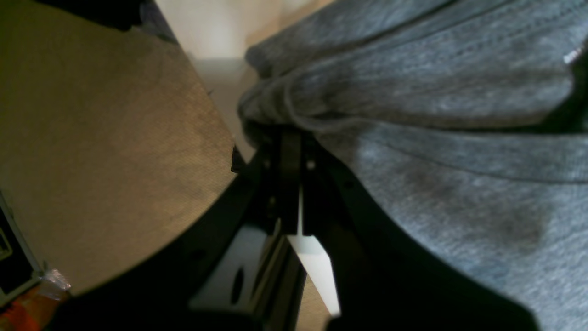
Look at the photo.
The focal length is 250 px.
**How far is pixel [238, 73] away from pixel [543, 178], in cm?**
Roughly 15.6 centimetres

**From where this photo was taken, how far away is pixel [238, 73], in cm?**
Roughly 13.0 centimetres

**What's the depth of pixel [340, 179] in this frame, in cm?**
Roughly 8.4 centimetres

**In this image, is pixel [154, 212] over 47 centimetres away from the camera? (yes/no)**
Yes

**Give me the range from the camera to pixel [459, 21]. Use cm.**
Roughly 10.5 centimetres

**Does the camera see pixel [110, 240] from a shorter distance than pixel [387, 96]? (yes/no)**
No

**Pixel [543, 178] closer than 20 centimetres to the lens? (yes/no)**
Yes

